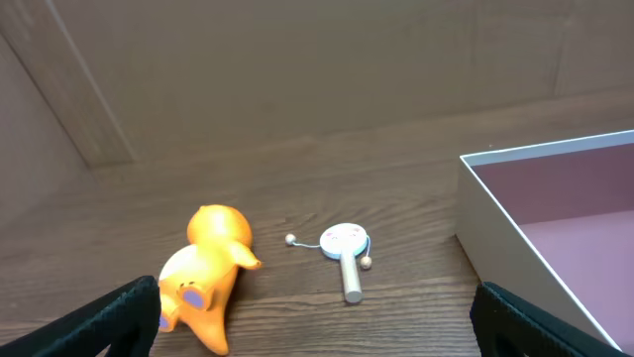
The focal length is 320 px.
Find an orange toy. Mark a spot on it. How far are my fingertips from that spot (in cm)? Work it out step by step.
Where the fingertips would meet: at (315, 293), depth ≈ 9.5 cm
Orange toy: at (196, 279), depth ≈ 24.3 cm
Forward = object depth − fingertip depth = 24.3 − 9.5 = 14.8 cm
Right of the fingertips ≈ -9.2 cm
Down from the fingertips ≈ 4.2 cm
Straight-line distance = √(forward² + right² + down²) = √(14.8² + (-9.2)² + 4.2²) = 17.9 cm
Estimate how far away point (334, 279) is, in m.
0.309
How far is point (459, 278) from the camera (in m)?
0.283
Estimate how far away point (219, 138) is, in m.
0.617
